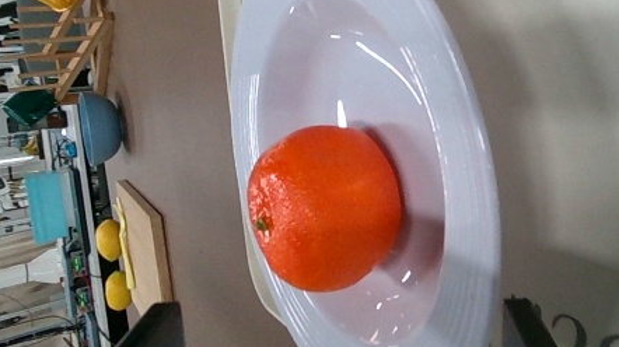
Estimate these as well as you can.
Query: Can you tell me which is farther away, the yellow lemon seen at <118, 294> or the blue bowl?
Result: the yellow lemon
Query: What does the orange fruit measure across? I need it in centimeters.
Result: about 7 cm
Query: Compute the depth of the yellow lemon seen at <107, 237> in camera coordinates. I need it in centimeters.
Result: about 107 cm
